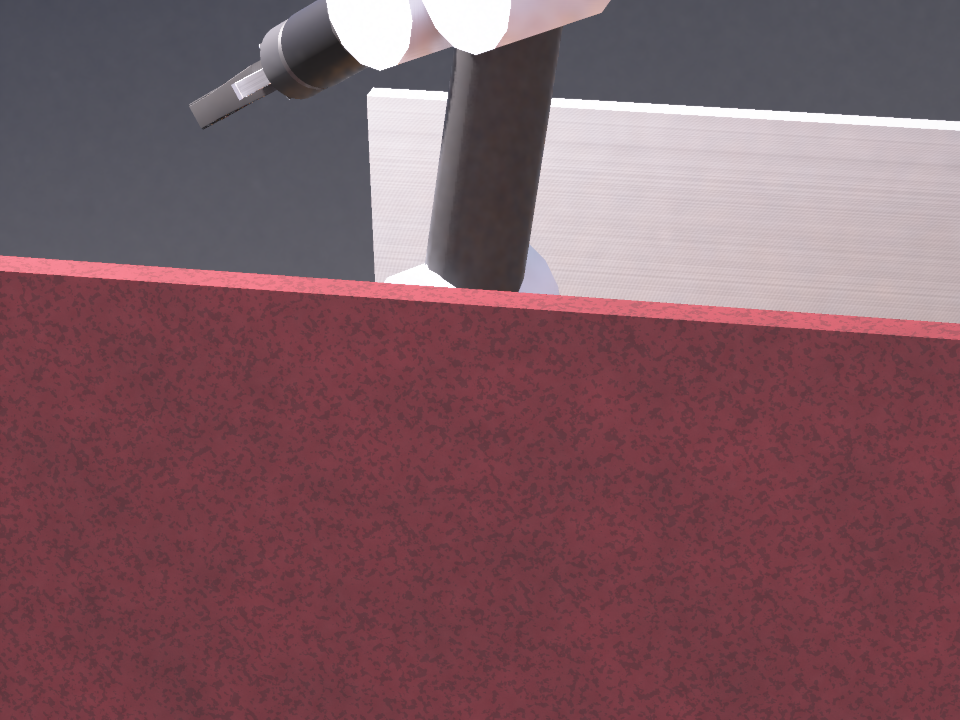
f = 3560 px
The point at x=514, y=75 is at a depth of 2.53 m.
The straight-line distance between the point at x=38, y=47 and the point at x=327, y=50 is 3.11 m.
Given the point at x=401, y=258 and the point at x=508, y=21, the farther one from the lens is the point at x=401, y=258.
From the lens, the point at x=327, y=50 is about 2.67 m away.
